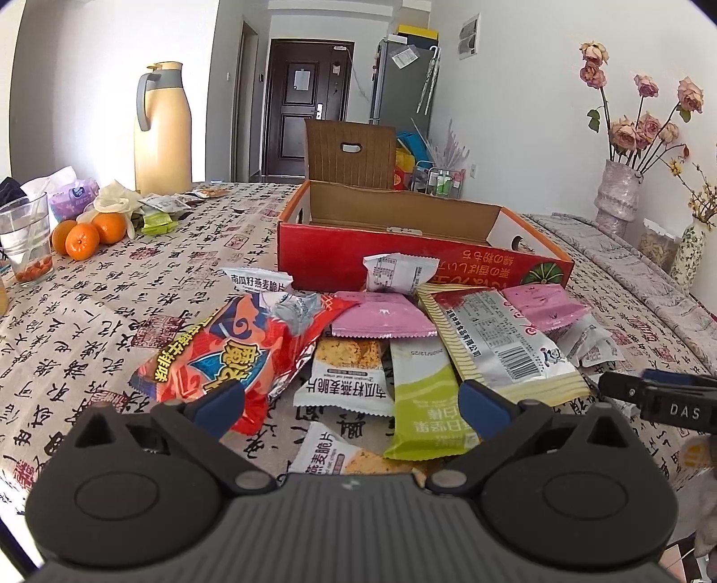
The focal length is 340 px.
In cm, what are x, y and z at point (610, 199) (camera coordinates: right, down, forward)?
(69.2, -27.1, 67.2)

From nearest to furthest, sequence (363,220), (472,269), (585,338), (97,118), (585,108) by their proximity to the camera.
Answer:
(585,338)
(472,269)
(363,220)
(585,108)
(97,118)

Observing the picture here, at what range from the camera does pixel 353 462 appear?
156 mm

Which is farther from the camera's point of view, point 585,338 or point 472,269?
point 472,269

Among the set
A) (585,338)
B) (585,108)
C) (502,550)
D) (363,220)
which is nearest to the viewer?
(502,550)

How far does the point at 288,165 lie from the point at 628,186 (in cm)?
453.7

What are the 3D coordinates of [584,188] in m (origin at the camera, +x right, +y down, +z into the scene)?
(0.841, -0.407, 0.954)

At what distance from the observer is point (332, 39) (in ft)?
11.814

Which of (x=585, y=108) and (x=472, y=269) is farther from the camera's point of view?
(x=585, y=108)

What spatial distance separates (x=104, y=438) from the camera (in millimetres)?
69

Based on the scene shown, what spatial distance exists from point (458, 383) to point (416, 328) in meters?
0.054

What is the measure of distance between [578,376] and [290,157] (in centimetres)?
487.9

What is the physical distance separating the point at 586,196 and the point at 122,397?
133.6 cm

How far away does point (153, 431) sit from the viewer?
7.6 centimetres

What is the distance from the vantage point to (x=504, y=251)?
1.014 feet

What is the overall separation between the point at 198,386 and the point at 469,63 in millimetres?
2571

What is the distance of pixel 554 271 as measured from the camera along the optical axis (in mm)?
322

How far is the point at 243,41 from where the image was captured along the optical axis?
2.767 m

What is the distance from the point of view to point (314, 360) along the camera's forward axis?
0.702 ft

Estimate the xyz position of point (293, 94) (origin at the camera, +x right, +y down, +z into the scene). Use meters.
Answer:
(-0.831, -2.903, 4.043)

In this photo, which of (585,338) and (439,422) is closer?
(439,422)

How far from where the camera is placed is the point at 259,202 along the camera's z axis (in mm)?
614

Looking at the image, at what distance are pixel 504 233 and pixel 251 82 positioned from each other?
159.86 inches
